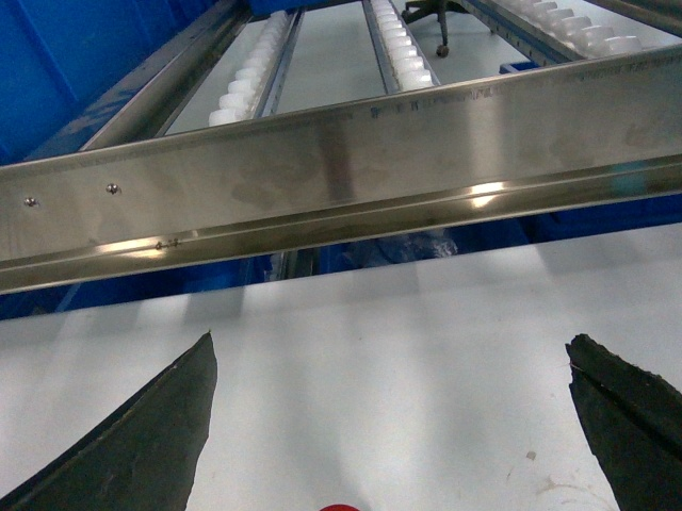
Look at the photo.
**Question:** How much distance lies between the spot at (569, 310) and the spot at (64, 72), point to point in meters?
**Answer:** 0.454 meters.

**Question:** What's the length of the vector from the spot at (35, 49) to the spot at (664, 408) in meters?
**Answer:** 0.436 meters.

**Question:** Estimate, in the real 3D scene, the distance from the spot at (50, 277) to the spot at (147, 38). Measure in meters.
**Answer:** 0.348 meters.

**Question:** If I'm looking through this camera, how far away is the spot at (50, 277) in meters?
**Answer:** 0.314 meters.

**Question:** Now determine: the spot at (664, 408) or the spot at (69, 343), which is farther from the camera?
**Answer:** The spot at (69, 343).

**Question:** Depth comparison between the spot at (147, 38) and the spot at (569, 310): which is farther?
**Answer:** The spot at (147, 38).

